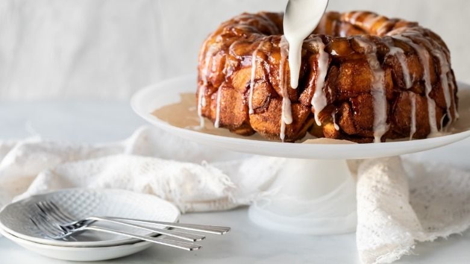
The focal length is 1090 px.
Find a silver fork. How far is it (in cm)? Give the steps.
Position in the image: (121, 220)
Edge pixels: (36, 204), (228, 231)
Size in pixels = sqrt((228 - 36)^2 + (231 - 204)^2) = 194 px
Physical size: about 17.3 cm
Depth = focal length * physical size / size in pixels = 1090 * 17.3 / 194 = 97.2 cm
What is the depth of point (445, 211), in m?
1.036
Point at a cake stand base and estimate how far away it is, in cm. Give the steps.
Position in the image: (310, 198)
Edge pixels: (248, 210), (354, 190)
Size in pixels = sqrt((354 - 248)^2 + (210 - 190)^2) = 108 px
Physical size: about 10.2 cm
Depth = focal length * physical size / size in pixels = 1090 * 10.2 / 108 = 102.9 cm
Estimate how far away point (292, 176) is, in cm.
103.4
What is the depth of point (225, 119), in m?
0.997
